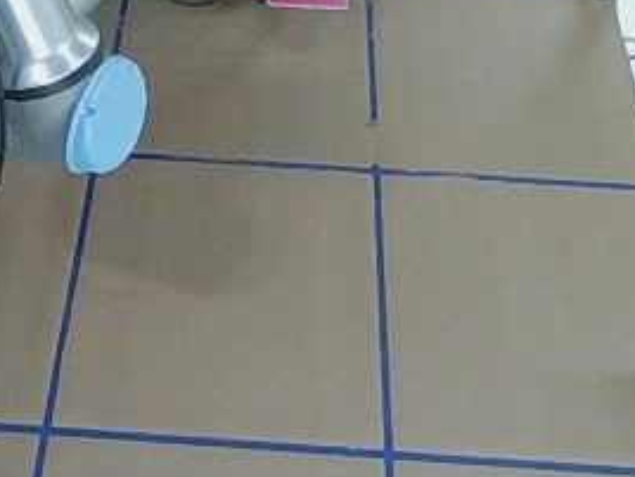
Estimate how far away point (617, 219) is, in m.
1.193
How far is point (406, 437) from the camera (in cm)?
102.0
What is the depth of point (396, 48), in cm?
137.5
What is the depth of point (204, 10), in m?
1.418
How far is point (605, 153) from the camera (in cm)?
126.0
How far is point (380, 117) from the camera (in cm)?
129.8
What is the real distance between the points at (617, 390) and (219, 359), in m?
0.481
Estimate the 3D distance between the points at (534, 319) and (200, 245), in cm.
43.8
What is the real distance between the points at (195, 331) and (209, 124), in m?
0.332
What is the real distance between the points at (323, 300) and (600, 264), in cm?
37.2
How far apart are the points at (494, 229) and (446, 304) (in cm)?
14.1
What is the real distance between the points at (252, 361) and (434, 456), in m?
0.237
